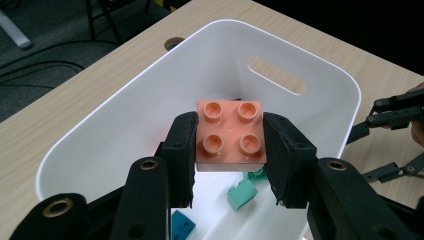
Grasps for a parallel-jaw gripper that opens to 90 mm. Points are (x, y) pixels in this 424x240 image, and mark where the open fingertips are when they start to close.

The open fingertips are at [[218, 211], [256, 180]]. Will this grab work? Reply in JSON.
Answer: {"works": true}

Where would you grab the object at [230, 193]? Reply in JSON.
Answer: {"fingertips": [[213, 204], [264, 190]]}

